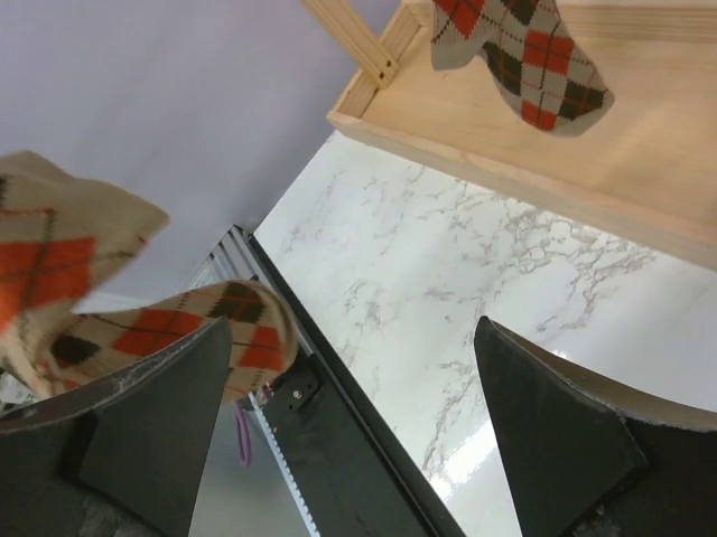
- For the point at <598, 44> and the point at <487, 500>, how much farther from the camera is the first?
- 99 mm
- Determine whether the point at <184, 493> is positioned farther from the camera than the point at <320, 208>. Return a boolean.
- false
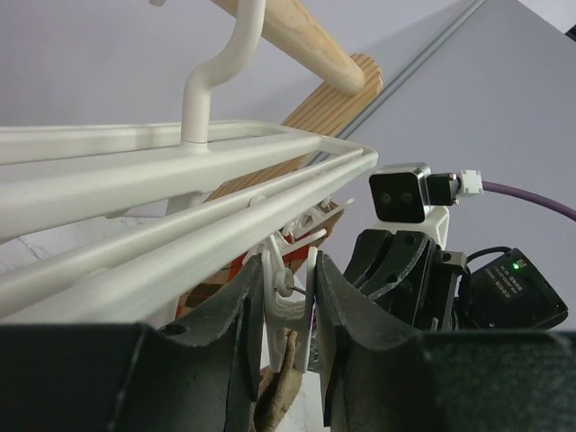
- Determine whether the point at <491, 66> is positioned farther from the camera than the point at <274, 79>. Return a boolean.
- true
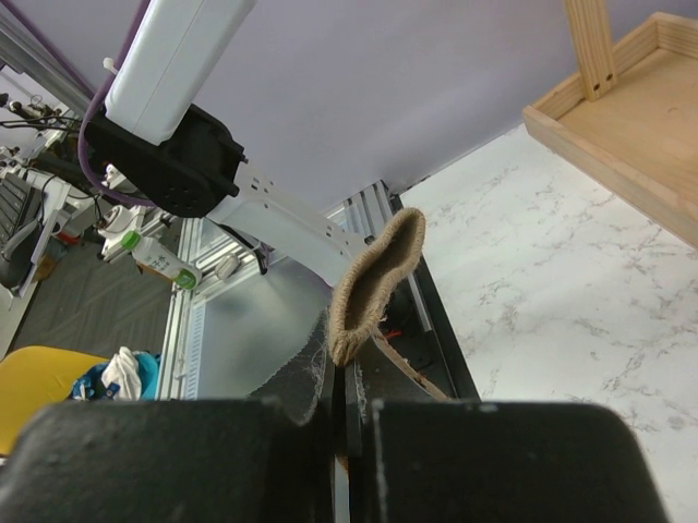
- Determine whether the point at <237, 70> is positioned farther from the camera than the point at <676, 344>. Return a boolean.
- true
